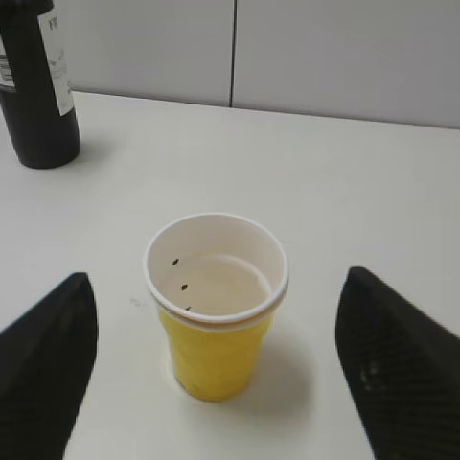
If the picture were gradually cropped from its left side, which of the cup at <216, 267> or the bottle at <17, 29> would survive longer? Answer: the cup
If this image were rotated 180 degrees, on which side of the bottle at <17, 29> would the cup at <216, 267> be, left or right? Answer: left
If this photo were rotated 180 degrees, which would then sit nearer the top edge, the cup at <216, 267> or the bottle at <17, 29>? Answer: the cup
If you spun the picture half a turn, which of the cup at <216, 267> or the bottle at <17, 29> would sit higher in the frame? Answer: the cup
